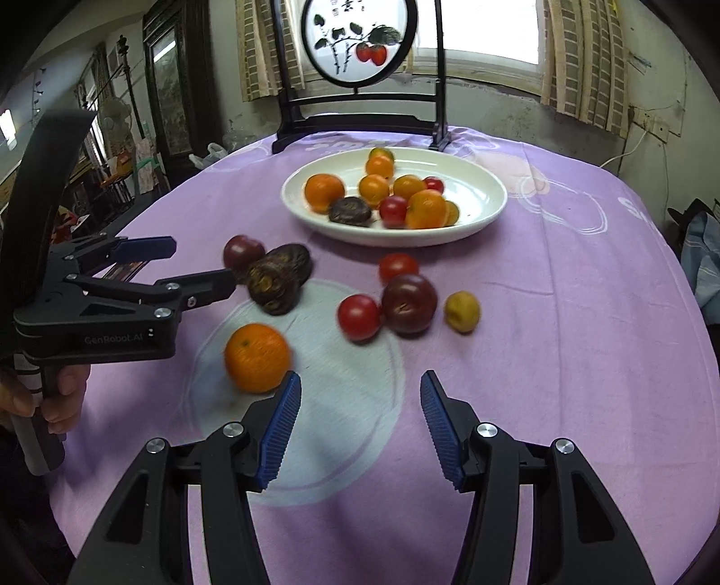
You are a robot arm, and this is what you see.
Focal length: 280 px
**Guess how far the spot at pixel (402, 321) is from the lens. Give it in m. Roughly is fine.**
~0.17 metres

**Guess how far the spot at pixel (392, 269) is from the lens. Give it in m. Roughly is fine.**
~0.20 metres

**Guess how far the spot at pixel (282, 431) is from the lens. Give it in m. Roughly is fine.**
~0.09 metres

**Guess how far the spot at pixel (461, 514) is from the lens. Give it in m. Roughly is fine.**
~0.11 metres

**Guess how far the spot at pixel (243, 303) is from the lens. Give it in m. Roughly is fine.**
~0.22 metres

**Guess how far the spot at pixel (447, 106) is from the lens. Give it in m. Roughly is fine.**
~0.84 metres

